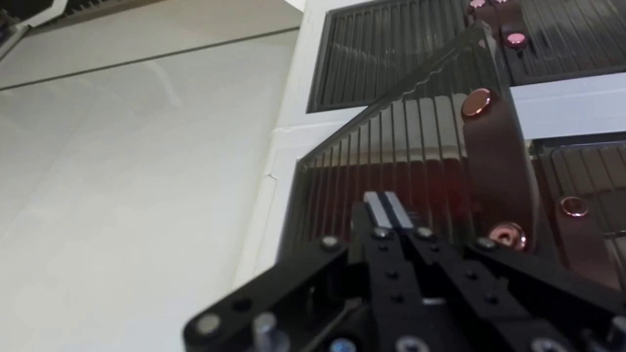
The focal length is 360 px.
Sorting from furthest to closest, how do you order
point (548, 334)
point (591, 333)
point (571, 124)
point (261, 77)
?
point (261, 77)
point (571, 124)
point (591, 333)
point (548, 334)

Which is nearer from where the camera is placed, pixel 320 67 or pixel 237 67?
pixel 320 67

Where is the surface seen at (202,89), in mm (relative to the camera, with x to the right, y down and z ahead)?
(-340, -268, 1109)

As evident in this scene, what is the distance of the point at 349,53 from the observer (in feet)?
1.468

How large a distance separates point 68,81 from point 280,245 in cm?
154.7

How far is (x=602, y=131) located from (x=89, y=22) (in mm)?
2125

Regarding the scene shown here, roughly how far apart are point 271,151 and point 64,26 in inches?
79.86

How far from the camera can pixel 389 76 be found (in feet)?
1.311

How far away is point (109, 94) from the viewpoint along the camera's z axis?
1280 mm

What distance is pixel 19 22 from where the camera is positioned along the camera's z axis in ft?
6.403

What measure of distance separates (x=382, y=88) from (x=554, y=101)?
6.26 inches

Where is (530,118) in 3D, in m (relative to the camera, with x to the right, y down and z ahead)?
(0.181, -0.048, 0.297)

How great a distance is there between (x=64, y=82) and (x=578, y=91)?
171.9 centimetres

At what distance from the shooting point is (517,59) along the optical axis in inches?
13.81

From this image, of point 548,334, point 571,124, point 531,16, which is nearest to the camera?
point 548,334

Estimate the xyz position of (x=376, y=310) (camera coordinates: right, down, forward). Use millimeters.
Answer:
(15, 32, 84)

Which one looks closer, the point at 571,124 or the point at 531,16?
the point at 571,124

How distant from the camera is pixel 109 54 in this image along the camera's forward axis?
1.491m

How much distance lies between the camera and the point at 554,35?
1.178 feet

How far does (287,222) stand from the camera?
1.067ft

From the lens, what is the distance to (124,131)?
110.0cm

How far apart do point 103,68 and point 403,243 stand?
1.606m
